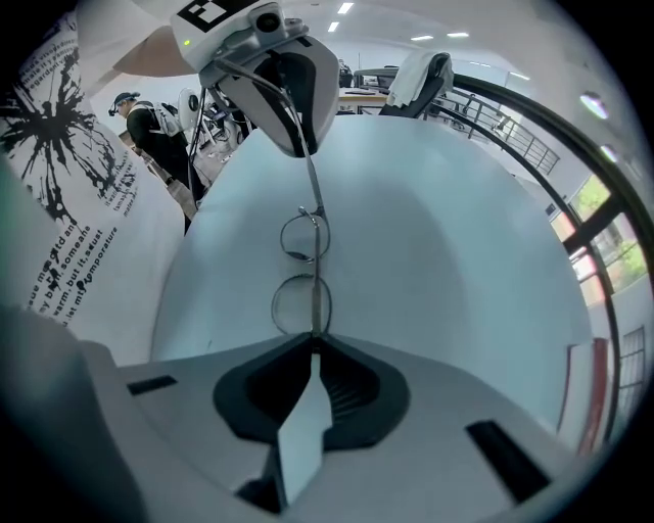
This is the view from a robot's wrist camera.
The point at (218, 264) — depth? 17.6 centimetres
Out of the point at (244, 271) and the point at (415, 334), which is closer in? The point at (415, 334)
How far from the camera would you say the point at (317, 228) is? 18.3 centimetres
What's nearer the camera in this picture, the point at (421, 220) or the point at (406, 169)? The point at (421, 220)
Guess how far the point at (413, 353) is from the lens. 10.9 centimetres
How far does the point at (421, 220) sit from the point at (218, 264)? 26.8 centimetres
